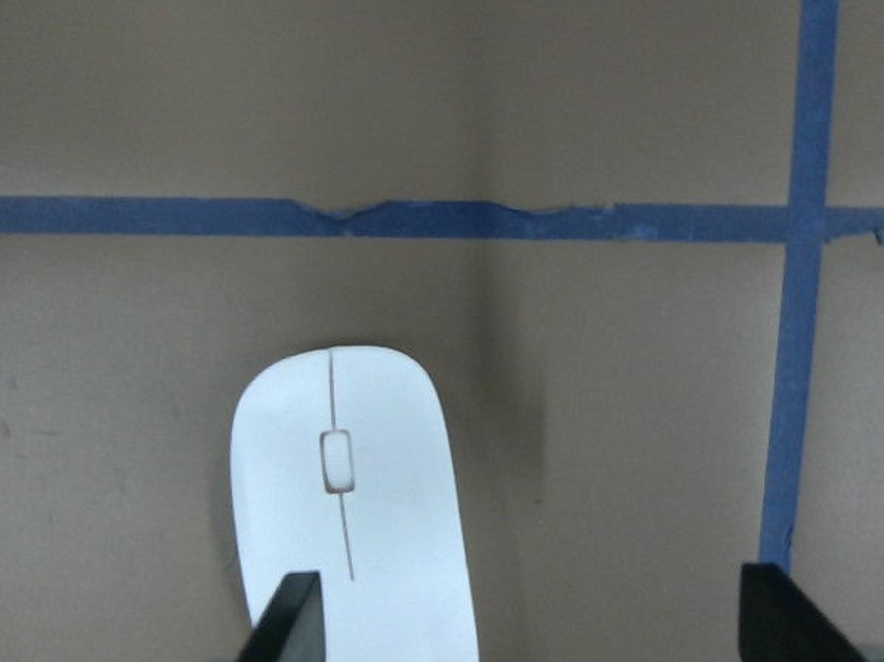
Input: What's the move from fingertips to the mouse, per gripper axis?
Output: 4.1 cm left, 1.2 cm up, 1.2 cm forward.
